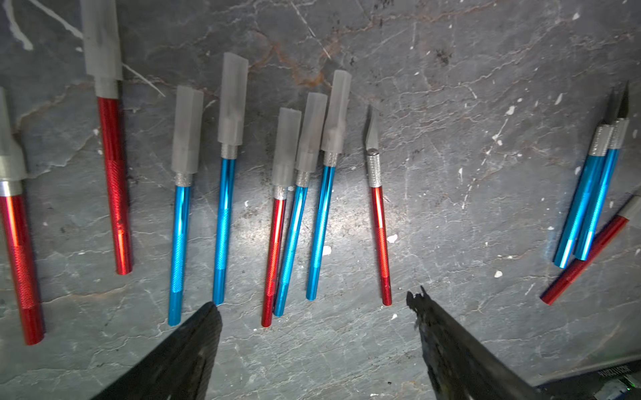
Q: Report the depth value at the protective caps at (232, 100). Tell me briefly.
A: The protective caps at (232, 100) sits about 11.2 cm away.
Q: what depth is the blue knife at (320, 225) at
Tell me briefly.
A: The depth is 14.5 cm.
Q: Checking: how far is the surface at (177, 19) from my camera right now? Tell me briefly.
A: 10.6 cm or so.
Q: distance from camera to the surface at (435, 271)? Tell me briefly.
A: Roughly 18.1 cm from the viewpoint.
Q: distance from camera to the surface at (181, 386)? Tell me briefly.
A: 7.5 cm from the camera.
Q: Camera distance of the surface at (456, 199)? Tell me briefly.
A: It's about 16.3 cm away.
Q: What's the distance from my viewpoint to the surface at (368, 287)? Tell me briefly.
A: It's about 17.5 cm away.
Q: Next, the distance between the protective caps at (232, 100) and the blue knife at (320, 225). Tell me briefly.
A: Around 8.4 cm, point to point.
